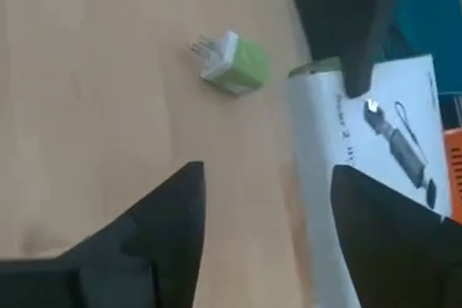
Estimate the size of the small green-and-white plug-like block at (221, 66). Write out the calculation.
Actual size: about 4.9 cm
Edges: (199, 74), (263, 53)
Apparent size = sqrt((263 - 199)^2 + (74 - 53)^2) = 67 px
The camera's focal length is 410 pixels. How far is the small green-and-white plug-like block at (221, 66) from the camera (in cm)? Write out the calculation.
Depth = focal length * actual size / apparent size = 410 * 4.9 / 67 = 30.0 cm
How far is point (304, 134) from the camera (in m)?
0.129
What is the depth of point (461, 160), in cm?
41.8
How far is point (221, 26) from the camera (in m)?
0.322
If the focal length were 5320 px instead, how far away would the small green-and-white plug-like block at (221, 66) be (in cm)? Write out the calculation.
Depth = focal length * actual size / apparent size = 5320 * 4.9 / 67 = 389.1 cm
